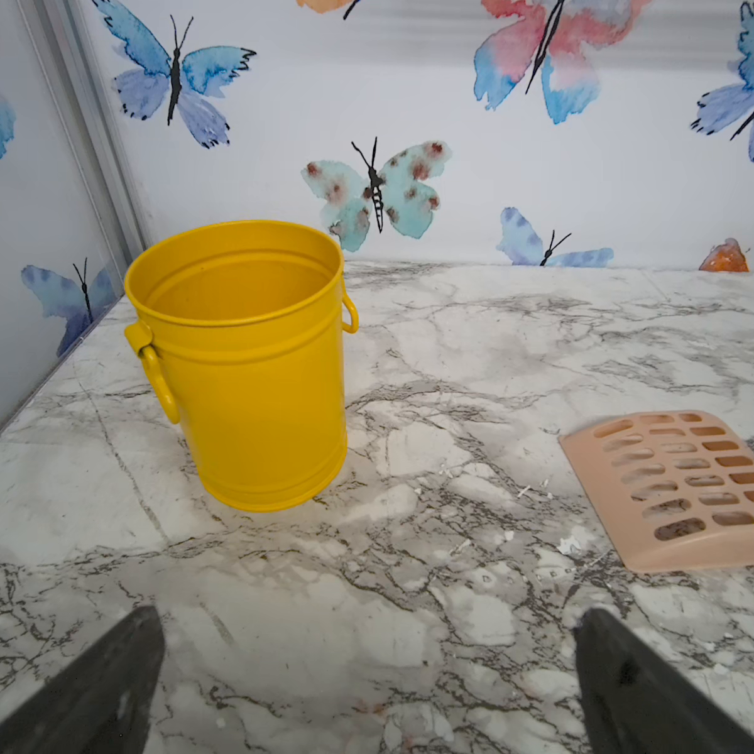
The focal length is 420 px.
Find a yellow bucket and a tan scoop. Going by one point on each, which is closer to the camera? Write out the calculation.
Yellow bucket: at (236, 294), depth ≈ 23.6 cm
Tan scoop: at (693, 504), depth ≈ 21.4 cm
Depths: 21.4 < 23.6
Closer: tan scoop
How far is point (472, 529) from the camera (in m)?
0.227
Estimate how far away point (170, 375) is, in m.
0.178
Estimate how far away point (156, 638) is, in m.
0.093
